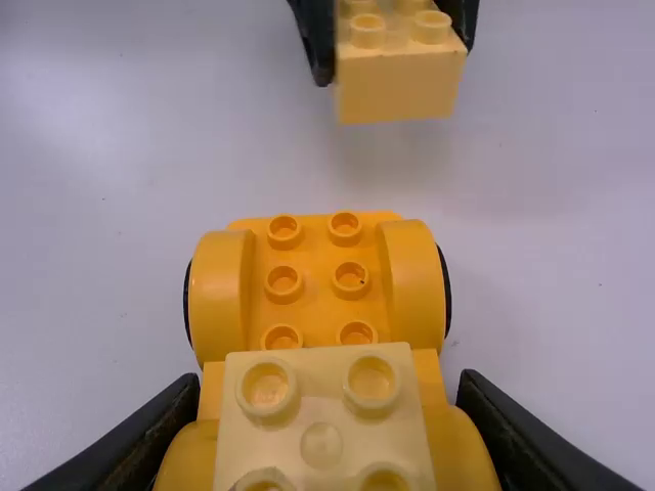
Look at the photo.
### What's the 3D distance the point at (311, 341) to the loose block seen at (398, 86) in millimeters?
66

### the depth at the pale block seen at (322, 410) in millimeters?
64

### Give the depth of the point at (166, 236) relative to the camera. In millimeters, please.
134

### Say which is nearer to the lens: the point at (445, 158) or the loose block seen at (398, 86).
loose block seen at (398, 86)

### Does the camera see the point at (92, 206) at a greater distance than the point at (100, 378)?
Yes

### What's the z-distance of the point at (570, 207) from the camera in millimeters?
136

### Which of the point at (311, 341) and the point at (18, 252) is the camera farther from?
point at (18, 252)

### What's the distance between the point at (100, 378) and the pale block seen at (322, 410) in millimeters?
73

